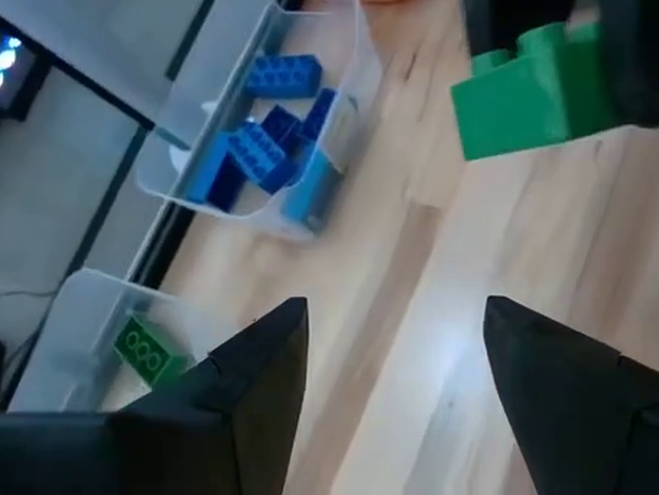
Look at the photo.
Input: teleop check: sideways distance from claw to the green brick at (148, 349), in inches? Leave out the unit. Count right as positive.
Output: -7.0
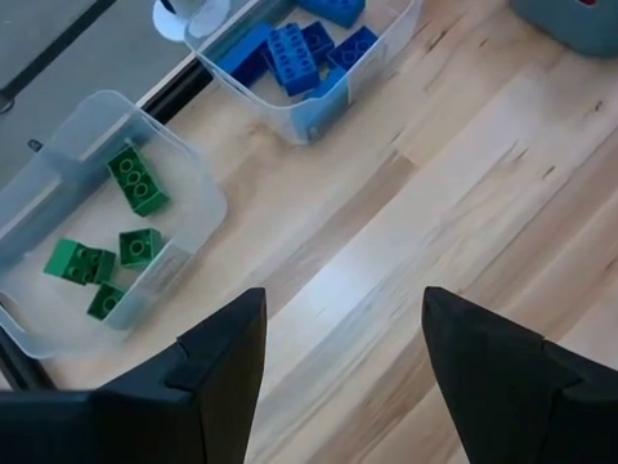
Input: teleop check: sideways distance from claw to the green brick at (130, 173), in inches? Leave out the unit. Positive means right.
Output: -7.0
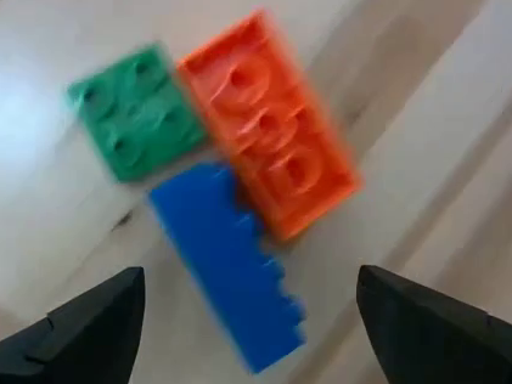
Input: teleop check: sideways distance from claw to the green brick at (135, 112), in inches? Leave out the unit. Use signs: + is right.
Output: -1.3
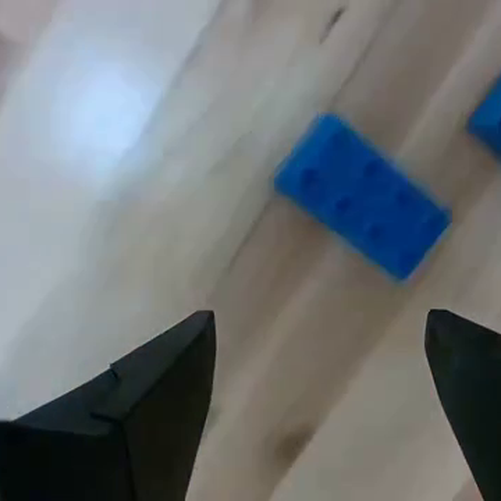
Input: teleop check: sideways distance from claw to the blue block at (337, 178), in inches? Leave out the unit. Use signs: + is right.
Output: 0.4
